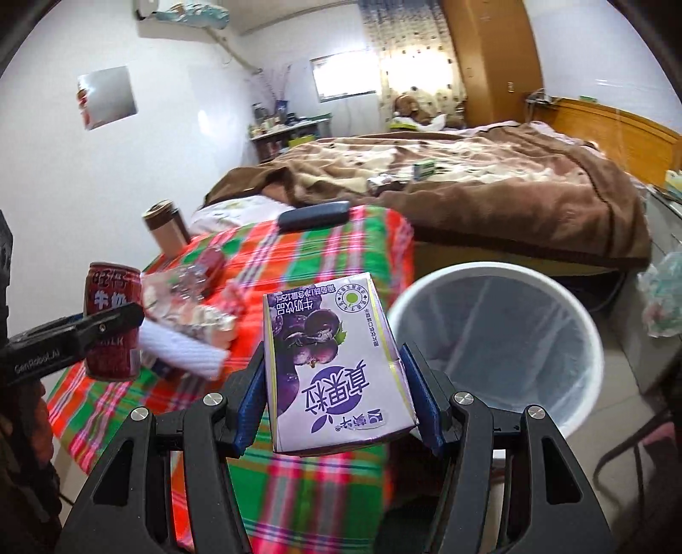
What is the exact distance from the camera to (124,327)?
135 mm

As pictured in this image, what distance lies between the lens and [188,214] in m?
1.540

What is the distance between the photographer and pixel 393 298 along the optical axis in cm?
33.7

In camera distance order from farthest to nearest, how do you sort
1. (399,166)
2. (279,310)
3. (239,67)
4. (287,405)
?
(239,67), (399,166), (279,310), (287,405)

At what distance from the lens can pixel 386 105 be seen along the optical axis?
2.101 metres

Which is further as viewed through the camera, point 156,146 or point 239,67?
point 239,67

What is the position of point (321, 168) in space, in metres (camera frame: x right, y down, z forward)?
(-0.057, -0.500, 1.068)

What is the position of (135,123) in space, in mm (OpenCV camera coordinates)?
(-1180, -949, 1000)

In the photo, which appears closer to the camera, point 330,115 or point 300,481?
point 300,481

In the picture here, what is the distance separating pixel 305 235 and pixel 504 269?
1.092ft

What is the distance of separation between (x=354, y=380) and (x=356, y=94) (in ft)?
9.386

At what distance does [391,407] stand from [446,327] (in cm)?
29.5

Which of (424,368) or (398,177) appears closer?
(424,368)

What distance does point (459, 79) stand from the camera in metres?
1.713

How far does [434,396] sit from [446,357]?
12.78 inches

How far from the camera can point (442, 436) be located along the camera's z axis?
0.063m

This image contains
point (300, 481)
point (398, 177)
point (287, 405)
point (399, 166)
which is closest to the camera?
point (287, 405)

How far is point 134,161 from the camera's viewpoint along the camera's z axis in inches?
42.13

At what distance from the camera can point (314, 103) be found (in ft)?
7.500

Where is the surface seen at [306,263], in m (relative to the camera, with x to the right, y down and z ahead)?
(-0.042, -0.030, 0.392)

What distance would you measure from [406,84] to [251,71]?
164.6 cm

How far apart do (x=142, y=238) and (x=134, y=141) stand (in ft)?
1.972

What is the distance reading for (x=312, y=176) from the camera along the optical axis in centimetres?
94.8
